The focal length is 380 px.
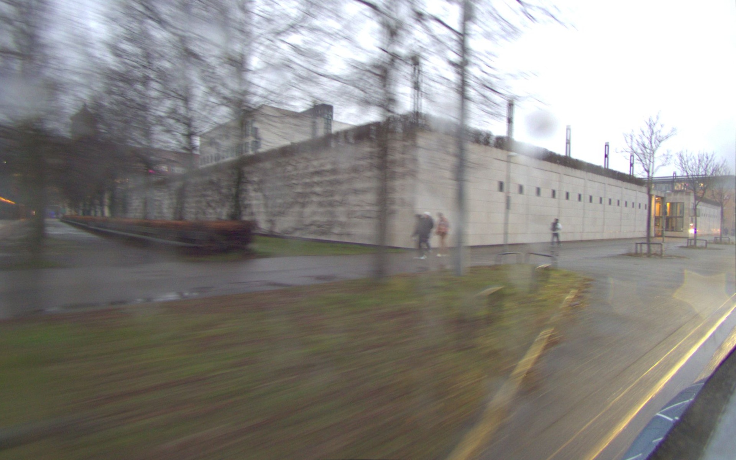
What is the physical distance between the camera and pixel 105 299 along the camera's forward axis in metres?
6.31

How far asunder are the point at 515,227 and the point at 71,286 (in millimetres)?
22100

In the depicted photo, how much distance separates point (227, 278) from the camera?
28.7 feet

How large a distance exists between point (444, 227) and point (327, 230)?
9352 mm

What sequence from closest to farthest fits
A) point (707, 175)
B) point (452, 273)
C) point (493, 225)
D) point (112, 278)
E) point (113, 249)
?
point (112, 278) < point (452, 273) < point (113, 249) < point (493, 225) < point (707, 175)

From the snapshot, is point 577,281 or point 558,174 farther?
point 558,174

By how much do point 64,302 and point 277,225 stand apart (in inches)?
862

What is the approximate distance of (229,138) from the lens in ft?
45.5

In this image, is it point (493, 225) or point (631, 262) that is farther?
point (493, 225)

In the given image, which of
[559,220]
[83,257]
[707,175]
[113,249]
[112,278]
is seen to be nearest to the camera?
[112,278]

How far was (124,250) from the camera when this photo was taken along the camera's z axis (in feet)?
45.7

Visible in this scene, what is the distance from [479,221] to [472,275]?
12.3 m

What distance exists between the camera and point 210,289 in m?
7.35

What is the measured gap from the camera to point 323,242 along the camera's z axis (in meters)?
21.8

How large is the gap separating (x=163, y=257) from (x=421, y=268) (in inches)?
311

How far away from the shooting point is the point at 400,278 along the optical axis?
8.30m

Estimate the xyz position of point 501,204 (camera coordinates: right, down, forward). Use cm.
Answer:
(808, -116, 2226)

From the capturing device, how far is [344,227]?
854 inches

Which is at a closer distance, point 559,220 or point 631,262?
point 631,262

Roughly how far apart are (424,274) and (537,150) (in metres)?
20.3

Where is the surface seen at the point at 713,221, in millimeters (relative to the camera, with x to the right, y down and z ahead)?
(64272, -739, 69807)

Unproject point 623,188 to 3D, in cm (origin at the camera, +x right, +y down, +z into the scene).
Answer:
(2492, -338, 3639)

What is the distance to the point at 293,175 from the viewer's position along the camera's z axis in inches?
1028
